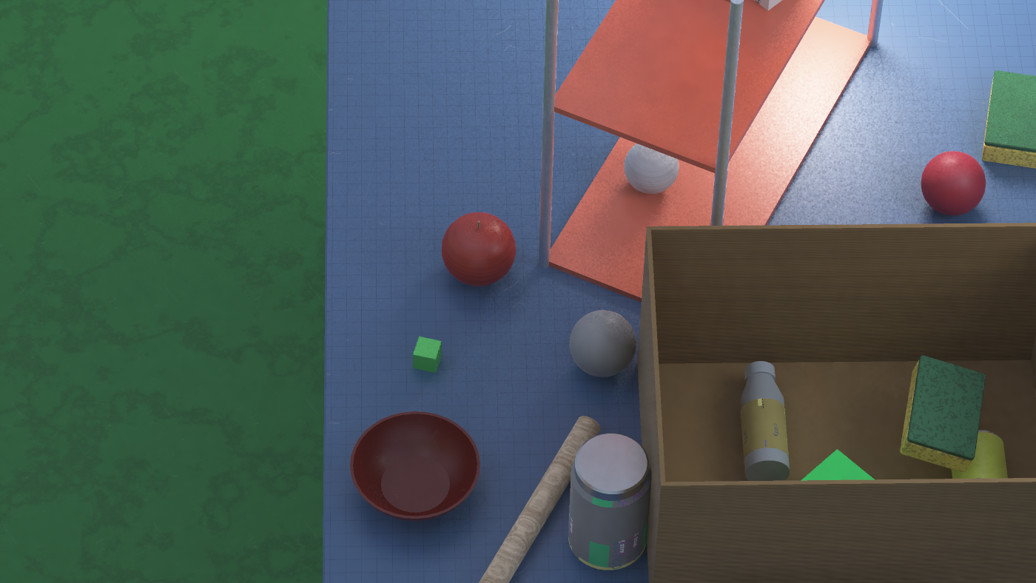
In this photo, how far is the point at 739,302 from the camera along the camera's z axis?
3.60 metres

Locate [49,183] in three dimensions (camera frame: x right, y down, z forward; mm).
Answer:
(-589, -136, 4608)

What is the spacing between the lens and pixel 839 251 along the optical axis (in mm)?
3536

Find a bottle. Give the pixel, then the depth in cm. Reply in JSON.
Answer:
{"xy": [764, 425], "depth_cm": 357.8}

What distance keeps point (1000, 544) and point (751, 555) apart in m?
0.23

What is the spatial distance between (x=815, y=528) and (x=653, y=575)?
0.542 feet

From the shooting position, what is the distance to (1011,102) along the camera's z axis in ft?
12.64

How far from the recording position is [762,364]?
3632 millimetres

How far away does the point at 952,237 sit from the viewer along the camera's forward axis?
11.560ft

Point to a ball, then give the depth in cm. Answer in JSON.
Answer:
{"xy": [650, 169], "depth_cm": 376.0}

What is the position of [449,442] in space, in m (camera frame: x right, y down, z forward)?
(-0.067, 0.148, 3.593)

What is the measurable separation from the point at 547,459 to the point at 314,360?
0.89 meters

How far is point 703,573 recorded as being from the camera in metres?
3.44

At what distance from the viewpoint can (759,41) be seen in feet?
11.83

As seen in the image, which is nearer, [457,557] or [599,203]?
[457,557]

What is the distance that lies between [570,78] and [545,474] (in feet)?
1.27

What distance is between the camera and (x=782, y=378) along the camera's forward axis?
3.67m
